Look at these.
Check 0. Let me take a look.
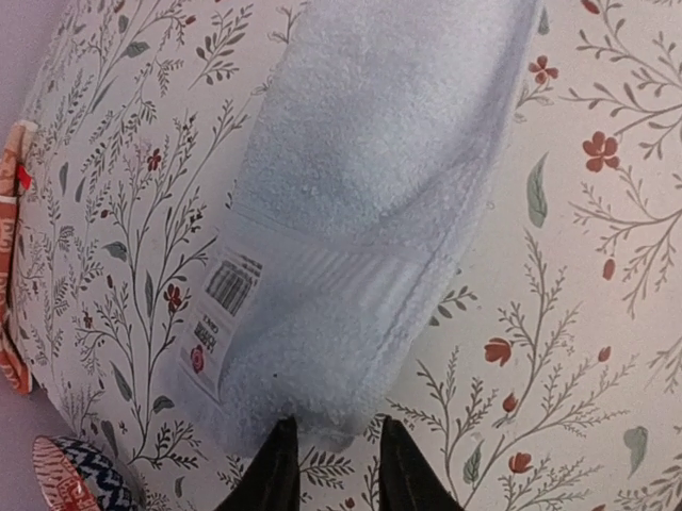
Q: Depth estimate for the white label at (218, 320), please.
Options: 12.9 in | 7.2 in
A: 7.2 in
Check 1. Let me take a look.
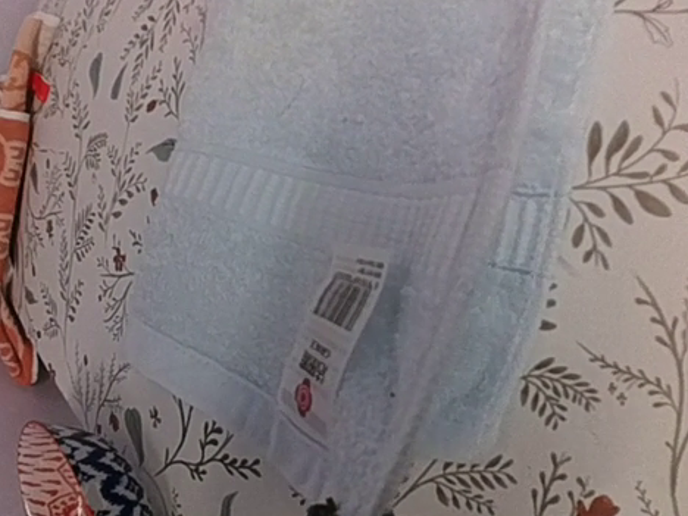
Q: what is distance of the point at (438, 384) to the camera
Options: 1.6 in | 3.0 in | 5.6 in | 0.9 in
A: 5.6 in
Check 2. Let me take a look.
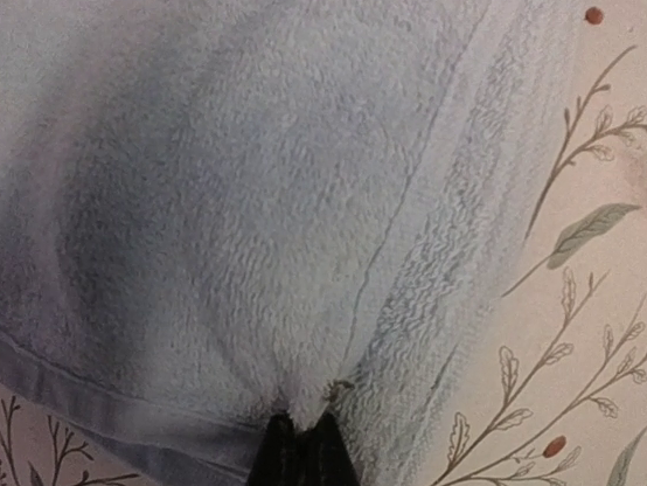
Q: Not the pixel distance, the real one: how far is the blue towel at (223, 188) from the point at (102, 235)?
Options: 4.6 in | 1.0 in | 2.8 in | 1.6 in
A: 1.6 in
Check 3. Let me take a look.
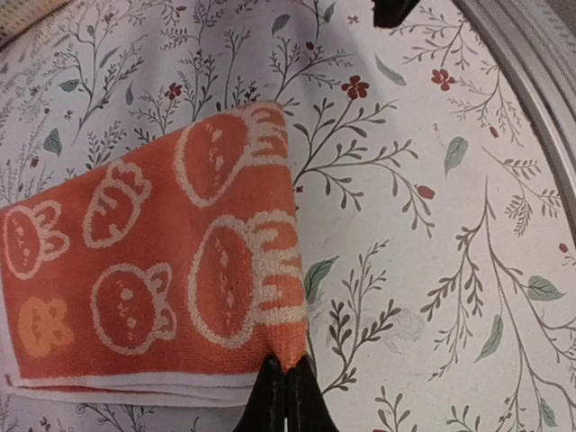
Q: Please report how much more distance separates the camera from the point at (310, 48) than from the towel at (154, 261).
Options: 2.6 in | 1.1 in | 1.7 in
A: 1.7 in
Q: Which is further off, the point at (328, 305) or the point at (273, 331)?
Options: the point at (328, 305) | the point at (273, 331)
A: the point at (328, 305)
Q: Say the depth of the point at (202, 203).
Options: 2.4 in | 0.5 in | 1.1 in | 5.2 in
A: 5.2 in
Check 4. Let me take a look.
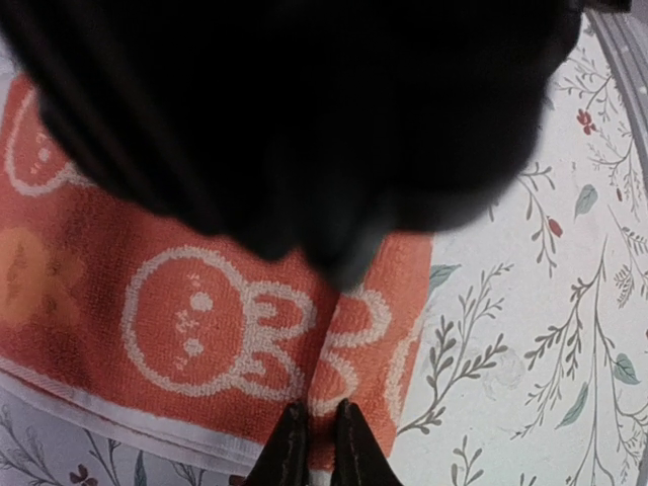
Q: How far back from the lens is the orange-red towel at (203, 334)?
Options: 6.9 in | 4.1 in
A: 4.1 in
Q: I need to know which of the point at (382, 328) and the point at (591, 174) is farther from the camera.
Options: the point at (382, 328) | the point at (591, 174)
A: the point at (591, 174)
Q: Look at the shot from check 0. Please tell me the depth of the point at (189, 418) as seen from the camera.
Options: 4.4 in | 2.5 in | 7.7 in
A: 7.7 in
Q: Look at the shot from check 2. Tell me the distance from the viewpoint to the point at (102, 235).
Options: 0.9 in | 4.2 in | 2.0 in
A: 4.2 in
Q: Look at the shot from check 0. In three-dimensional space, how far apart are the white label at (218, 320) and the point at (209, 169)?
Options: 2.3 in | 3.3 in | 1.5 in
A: 3.3 in
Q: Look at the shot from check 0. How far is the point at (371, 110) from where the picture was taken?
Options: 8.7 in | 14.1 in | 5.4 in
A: 5.4 in
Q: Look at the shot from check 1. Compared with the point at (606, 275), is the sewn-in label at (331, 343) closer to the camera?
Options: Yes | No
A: No
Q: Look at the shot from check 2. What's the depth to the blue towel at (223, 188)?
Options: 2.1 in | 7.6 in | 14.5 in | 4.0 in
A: 4.0 in
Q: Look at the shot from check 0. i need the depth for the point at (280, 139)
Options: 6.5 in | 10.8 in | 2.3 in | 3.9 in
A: 6.5 in
